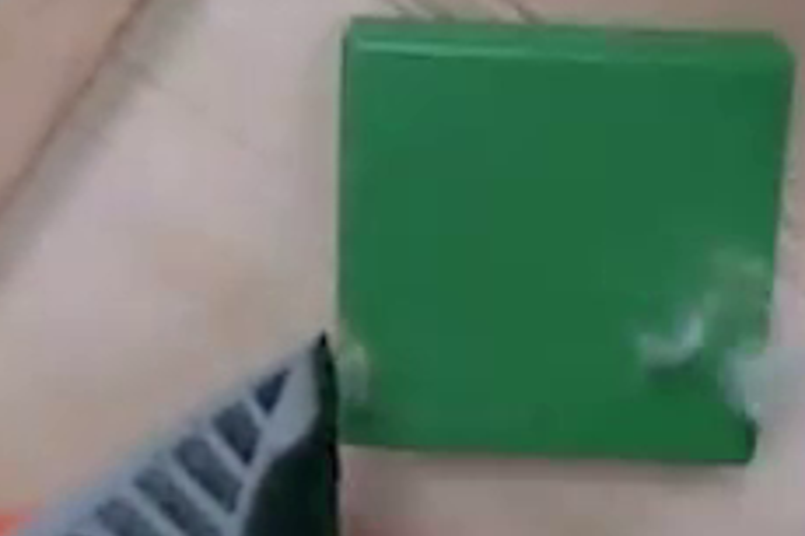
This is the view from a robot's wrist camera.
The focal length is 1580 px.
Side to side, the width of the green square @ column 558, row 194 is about 0.036 m.
